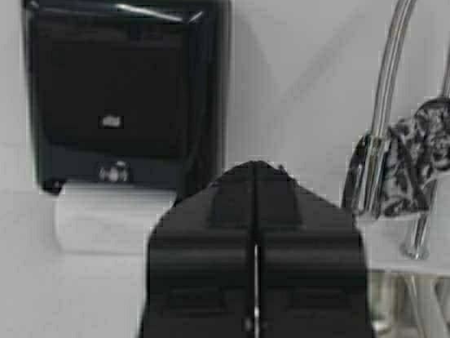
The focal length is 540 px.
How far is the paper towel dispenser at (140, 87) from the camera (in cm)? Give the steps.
True size ≈ 29.6 cm
Edges: (28, 84), (224, 90)
Size in pixels = √((224 - 28)² + (90 - 84)²) = 196 px
Depth = focal length × true size / size in pixels = 540 × 29.6 / 196 = 81.6 cm
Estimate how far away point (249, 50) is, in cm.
93.2
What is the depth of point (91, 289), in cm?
82.2
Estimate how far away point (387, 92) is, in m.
0.692
